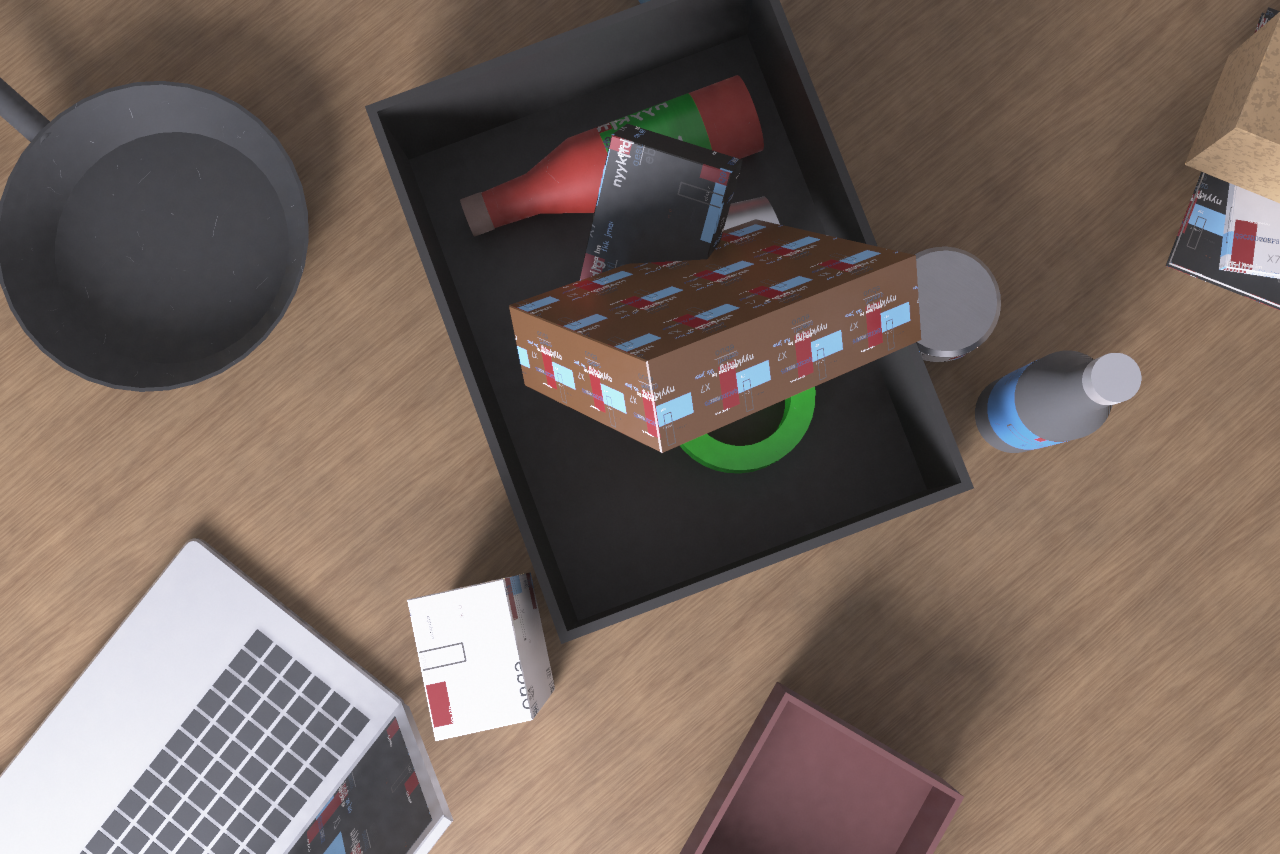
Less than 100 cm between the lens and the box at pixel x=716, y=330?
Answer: yes
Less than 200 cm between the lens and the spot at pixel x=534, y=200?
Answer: yes
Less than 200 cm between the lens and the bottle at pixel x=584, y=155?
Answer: yes
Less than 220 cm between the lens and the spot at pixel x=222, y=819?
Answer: yes
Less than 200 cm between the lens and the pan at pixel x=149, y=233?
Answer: yes
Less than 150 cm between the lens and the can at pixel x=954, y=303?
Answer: yes
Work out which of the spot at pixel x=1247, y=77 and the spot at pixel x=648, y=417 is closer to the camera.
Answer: the spot at pixel x=648, y=417
